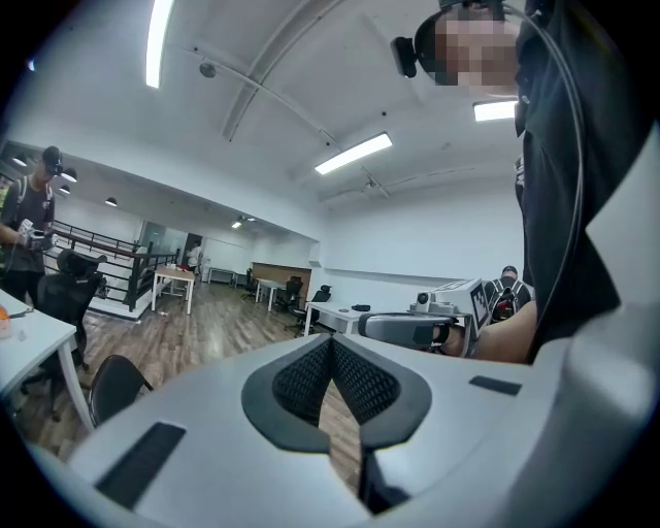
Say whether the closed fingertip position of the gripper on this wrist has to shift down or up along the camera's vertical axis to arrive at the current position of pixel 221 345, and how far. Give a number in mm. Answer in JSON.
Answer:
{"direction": "down", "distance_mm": 1088}

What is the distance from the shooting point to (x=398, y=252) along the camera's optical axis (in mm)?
2599

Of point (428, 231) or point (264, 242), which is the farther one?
point (264, 242)

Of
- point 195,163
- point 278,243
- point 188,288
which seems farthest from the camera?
point 278,243

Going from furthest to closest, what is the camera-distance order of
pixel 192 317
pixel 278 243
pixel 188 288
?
pixel 278 243 > pixel 188 288 > pixel 192 317

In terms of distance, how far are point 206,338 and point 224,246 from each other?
4.709m

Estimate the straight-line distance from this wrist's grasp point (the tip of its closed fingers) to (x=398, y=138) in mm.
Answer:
2606

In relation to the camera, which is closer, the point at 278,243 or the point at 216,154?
the point at 216,154

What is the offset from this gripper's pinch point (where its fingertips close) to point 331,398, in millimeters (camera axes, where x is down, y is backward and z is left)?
(1317, -1190, -21)

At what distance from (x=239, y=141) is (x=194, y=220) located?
168.58 inches

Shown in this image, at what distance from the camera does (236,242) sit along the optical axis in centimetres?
574.1

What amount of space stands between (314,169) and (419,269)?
2.596 meters

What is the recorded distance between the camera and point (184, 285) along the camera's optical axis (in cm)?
394.4

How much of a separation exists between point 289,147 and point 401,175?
2.025 meters

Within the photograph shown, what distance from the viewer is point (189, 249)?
5.077 metres

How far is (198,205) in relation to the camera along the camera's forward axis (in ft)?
15.290

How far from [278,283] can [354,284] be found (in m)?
2.916

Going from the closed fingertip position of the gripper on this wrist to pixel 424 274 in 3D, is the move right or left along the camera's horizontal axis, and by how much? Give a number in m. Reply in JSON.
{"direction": "right", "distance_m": 1.512}

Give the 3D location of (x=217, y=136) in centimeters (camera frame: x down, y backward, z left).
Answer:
(-218.4, -189.1, 191.2)

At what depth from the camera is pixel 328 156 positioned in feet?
7.901

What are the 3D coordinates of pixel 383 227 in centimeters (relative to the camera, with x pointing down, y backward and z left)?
(-69.6, -286.0, -103.7)

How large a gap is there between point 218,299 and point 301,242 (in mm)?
2948

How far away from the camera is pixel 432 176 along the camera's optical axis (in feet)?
6.858

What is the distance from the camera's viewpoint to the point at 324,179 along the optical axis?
9.803 ft

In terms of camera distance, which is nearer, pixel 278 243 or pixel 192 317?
pixel 192 317

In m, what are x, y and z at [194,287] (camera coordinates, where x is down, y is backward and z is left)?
(0.797, -4.330, 4.553)

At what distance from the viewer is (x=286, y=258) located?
5025 millimetres
